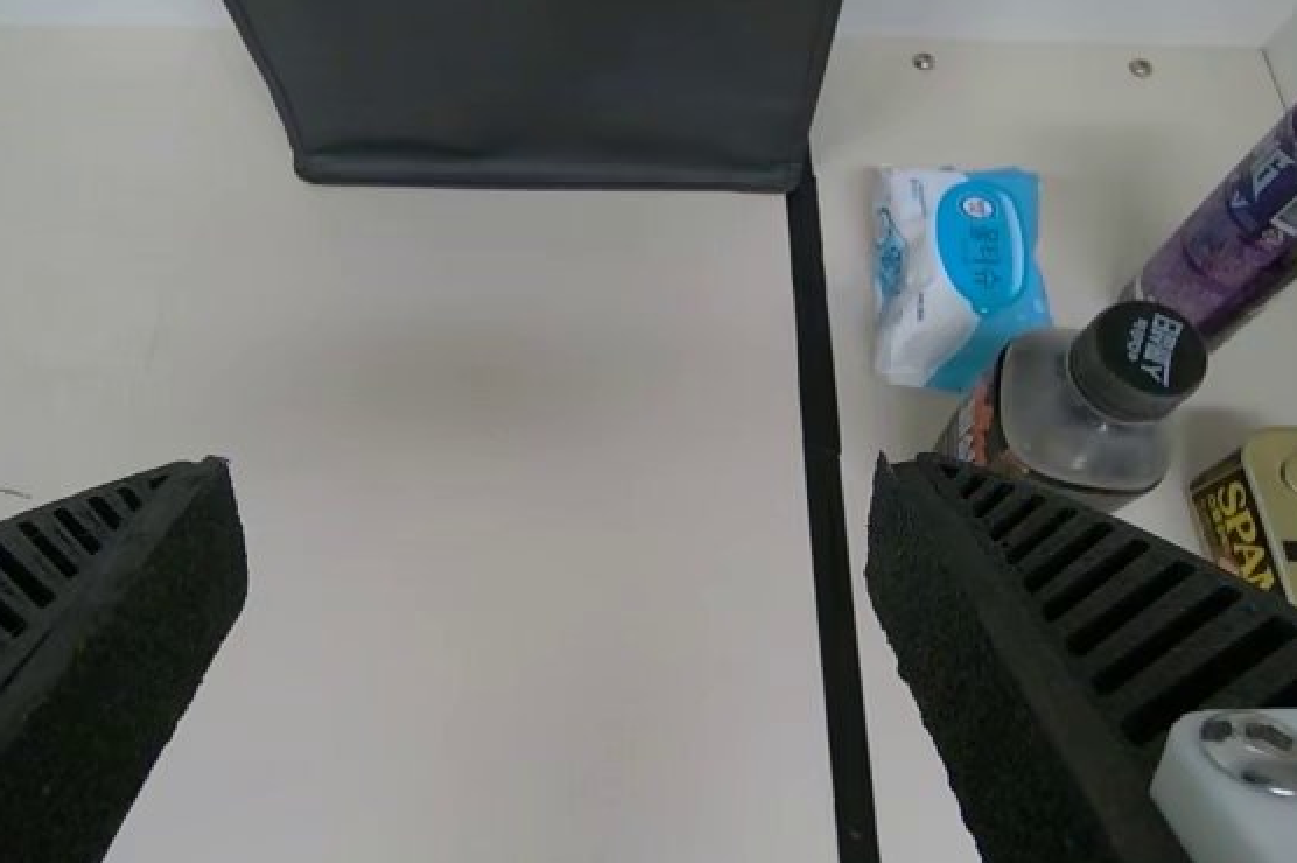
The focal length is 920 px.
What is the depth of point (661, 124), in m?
0.510
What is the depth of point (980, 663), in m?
0.082
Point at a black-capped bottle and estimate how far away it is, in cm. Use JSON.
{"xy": [1053, 428], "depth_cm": 33.9}
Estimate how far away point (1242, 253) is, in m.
0.424
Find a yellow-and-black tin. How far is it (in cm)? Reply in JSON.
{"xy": [1288, 532], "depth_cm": 41.6}
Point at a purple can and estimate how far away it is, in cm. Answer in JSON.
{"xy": [1249, 225], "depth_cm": 41.6}
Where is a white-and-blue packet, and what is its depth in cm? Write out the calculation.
Pixel: (957, 274)
Opposite edges: (874, 281), (1042, 278)
Apparent span = sqrt((1042 - 874)^2 + (281 - 278)^2) = 168 px
True span ≈ 8.7 cm
Distance = focal length * true span / apparent span = 920 * 8.7 / 168 = 47.6 cm
